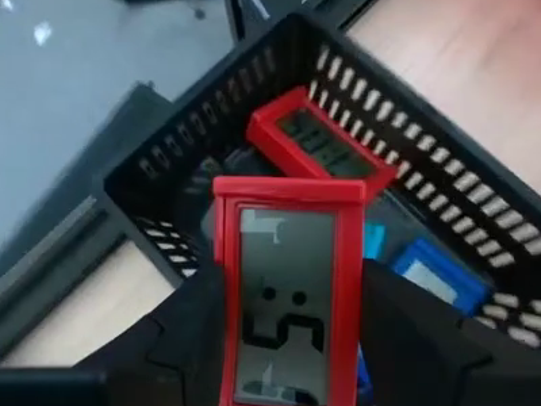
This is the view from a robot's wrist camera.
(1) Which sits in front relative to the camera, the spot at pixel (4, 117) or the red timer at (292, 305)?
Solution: That would be the red timer at (292, 305).
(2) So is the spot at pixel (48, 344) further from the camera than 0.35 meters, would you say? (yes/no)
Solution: No
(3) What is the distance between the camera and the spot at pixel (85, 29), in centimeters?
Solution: 121.0 centimeters from the camera.
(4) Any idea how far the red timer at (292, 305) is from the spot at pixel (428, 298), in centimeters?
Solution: Approximately 2.8 centimeters.
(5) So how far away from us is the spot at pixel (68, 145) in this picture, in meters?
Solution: The spot at pixel (68, 145) sits about 1.133 meters away.
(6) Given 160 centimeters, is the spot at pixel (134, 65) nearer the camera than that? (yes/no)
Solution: Yes
